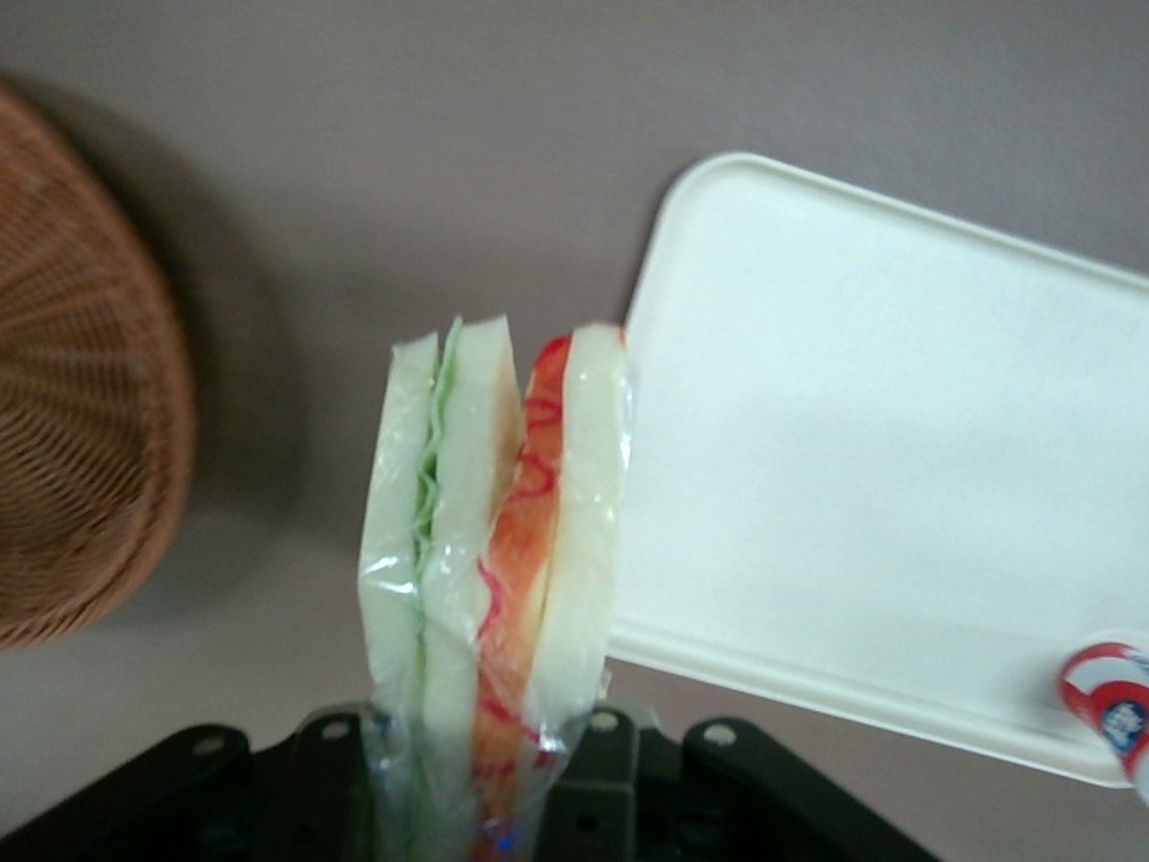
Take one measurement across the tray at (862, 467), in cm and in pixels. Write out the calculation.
True size ~ 27.7 cm
Edges: (839, 718), (969, 224)
Size in pixels = sqrt((969 - 839)**2 + (718 - 224)**2) = 511 px
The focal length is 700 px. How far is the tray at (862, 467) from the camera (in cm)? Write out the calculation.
Distance = focal length * true size / size in pixels = 700 * 27.7 / 511 = 37.9 cm
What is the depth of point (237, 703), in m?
0.432
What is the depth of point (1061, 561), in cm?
36.7
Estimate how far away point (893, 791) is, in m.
0.425
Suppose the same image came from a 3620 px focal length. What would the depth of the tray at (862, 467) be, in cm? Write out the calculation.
Distance = focal length * true size / size in pixels = 3620 * 27.7 / 511 = 196.2 cm
